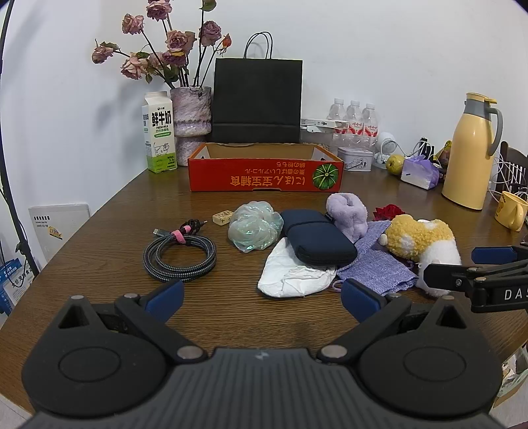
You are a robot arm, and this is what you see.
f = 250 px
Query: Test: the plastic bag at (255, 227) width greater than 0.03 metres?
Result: Yes.
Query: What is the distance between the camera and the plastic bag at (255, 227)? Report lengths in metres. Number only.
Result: 0.294
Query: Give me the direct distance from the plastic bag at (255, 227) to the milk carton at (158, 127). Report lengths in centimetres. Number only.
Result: 49.1
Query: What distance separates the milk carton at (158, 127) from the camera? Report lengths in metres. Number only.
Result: 0.599
